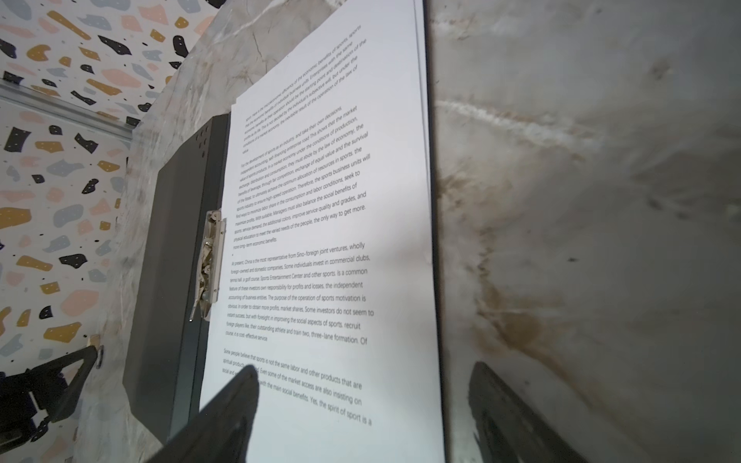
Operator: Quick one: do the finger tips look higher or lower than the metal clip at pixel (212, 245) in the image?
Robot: lower
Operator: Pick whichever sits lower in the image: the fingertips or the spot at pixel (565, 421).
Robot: the spot at pixel (565, 421)
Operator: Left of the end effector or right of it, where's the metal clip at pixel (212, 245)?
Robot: left
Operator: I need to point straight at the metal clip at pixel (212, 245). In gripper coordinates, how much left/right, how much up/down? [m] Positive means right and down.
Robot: (-0.147, 0.040)
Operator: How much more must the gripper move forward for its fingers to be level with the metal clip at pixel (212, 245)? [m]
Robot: 0.160
